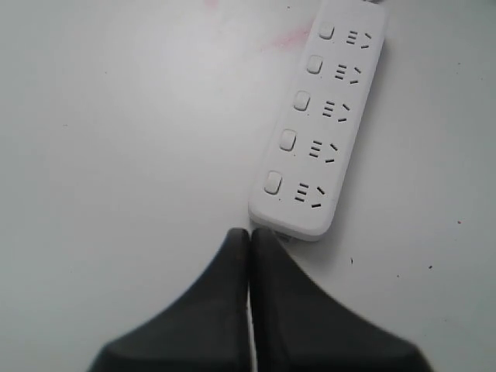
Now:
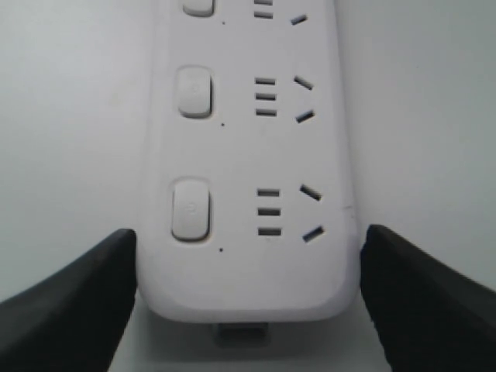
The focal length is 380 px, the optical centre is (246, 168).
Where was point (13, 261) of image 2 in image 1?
[205, 185]
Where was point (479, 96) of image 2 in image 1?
[438, 175]
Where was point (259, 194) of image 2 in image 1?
[300, 185]
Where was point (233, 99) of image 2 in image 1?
[302, 146]
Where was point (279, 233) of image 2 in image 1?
[303, 201]
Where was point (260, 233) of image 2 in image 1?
[295, 198]
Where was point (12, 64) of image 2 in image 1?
[221, 110]
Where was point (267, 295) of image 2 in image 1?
[291, 220]
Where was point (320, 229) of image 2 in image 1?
[319, 205]
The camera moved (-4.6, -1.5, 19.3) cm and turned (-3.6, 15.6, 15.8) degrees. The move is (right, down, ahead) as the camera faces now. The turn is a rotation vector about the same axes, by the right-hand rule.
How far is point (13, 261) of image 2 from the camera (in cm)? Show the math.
Match in image 1: (205, 185)
Lens distortion: small
Without the rotation = (205, 185) rotated by (3.6, -15.6, -15.8) degrees = (99, 188)
Parallax in x = 99 - 13 = 86 px
Pixels from centre = 99 - 246 = -147 px
Depth = (focal length * move right - pixels from centre * move ahead) / parallax = (380 * (-4.6) - (-147) * 19.3) / 86 = (-1748 - (-2837.1)) / 86 = 1089.1 / 86 = 12.7 cm
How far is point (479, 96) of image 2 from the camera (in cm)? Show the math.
Match in image 1: (438, 175)
Lens distortion: small
Without the rotation = (438, 175) rotated by (3.6, -15.6, -15.8) degrees = (315, 117)
Parallax in x = 315 - 479 = -164 px
Pixels from centre = 315 - 246 = 69 px
Depth = (focal length * move right - pixels from centre * move ahead) / parallax = (380 * (-4.6) - 69 * 19.3) / (-164) = (-1748 - 1331.7) / (-164) = -3079.7 / (-164) = 18.8 cm
